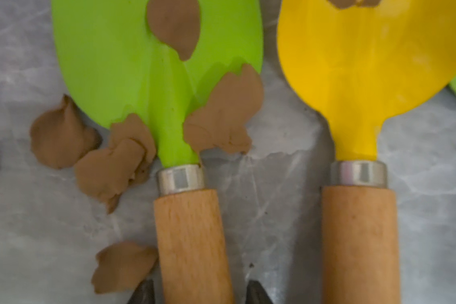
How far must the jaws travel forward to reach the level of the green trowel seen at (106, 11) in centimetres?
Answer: The forward distance from the fingertips along the gripper's pointing direction to the green trowel seen at (106, 11) is 4.2 centimeters.
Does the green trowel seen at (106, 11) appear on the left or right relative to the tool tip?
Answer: With the gripper as reference, the green trowel seen at (106, 11) sits to the left.
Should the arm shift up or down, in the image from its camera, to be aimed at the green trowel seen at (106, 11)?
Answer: In the camera picture, the jaws need to travel toward the green trowel seen at (106, 11) by going up.
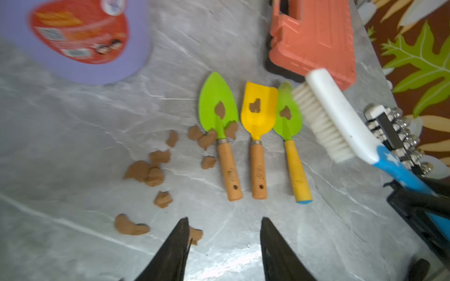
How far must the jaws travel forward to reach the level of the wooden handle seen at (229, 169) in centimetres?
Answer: The forward distance from the fingertips along the gripper's pointing direction to the wooden handle seen at (229, 169) is 12.4 centimeters.
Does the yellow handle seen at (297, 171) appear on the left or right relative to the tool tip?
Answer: With the gripper as reference, the yellow handle seen at (297, 171) sits to the right.
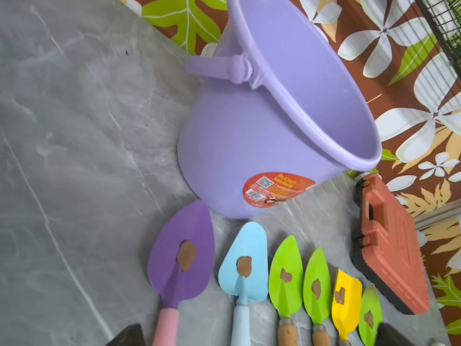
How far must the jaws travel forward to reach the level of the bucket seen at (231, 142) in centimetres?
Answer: The forward distance from the fingertips along the gripper's pointing direction to the bucket seen at (231, 142) is 15.8 centimeters.
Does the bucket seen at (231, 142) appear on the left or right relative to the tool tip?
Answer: With the gripper as reference, the bucket seen at (231, 142) sits to the left.
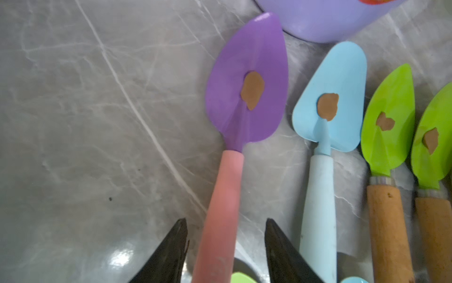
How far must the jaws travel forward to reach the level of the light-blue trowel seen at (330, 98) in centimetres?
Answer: The forward distance from the fingertips along the gripper's pointing direction to the light-blue trowel seen at (330, 98) is 9.0 centimeters.
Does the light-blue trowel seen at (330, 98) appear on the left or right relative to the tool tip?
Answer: With the gripper as reference, the light-blue trowel seen at (330, 98) sits to the right.
